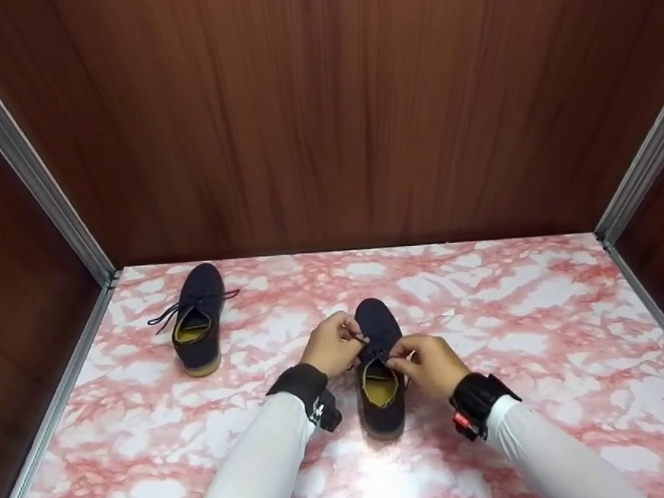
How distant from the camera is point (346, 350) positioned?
59.9cm

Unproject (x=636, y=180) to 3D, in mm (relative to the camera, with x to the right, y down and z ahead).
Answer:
(641, -143, 851)

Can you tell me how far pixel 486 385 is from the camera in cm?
54.1

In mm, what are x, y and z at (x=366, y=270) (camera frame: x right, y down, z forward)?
(77, 49, 900)

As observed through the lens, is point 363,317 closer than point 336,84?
No

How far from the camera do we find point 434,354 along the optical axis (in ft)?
1.89

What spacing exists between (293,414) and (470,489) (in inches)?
11.87

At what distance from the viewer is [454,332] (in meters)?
0.77

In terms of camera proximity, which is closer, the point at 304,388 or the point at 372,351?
the point at 304,388

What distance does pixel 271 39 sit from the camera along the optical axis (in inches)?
24.86

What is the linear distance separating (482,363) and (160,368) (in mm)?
600

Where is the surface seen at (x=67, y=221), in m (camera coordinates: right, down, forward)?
(-0.550, -0.058, 0.827)

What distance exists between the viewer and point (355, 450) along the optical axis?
63.2 centimetres

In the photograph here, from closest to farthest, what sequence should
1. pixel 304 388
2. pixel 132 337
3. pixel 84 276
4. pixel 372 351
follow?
pixel 304 388 → pixel 372 351 → pixel 132 337 → pixel 84 276

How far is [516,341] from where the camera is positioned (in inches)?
29.49

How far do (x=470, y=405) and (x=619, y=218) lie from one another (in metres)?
0.67

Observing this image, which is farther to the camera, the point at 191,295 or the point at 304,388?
the point at 191,295

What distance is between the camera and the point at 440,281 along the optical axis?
0.86 m

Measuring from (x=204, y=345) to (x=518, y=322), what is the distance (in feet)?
1.95

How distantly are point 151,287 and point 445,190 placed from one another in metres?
0.69

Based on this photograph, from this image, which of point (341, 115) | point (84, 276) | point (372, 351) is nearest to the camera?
point (372, 351)

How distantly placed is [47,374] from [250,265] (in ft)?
1.49

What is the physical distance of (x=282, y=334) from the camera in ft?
2.60
